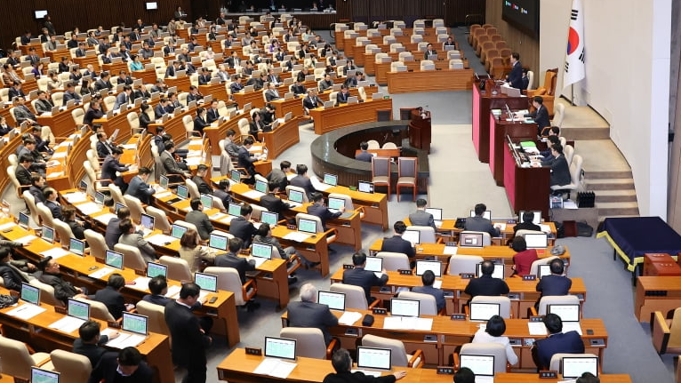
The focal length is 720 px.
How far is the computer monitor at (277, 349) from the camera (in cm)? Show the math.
Endpoints: (263, 346), (295, 350)
Actual size ≈ 31.3 cm
Size in pixels = √((295 - 263)² + (350 - 346)²) = 32 px
Depth = focal length × actual size / size in pixels = 720 × 31.3 / 32 = 704.2 cm
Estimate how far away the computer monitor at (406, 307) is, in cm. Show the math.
Endpoints: (390, 307), (419, 309)
Actual size ≈ 32.2 cm
Size in pixels = √((419 - 390)² + (309 - 307)²) = 29 px
Depth = focal length × actual size / size in pixels = 720 × 32.2 / 29 = 799.4 cm
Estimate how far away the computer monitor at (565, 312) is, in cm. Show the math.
Endpoints: (548, 312), (579, 312)
Actual size ≈ 34.3 cm
Size in pixels = 579 - 548 = 31 px
Depth = focal length × actual size / size in pixels = 720 × 34.3 / 31 = 796.6 cm
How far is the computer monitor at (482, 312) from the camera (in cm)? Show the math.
Endpoints: (469, 311), (499, 312)
Actual size ≈ 33.4 cm
Size in pixels = √((499 - 469)² + (312 - 311)²) = 30 px
Depth = focal length × actual size / size in pixels = 720 × 33.4 / 30 = 801.6 cm
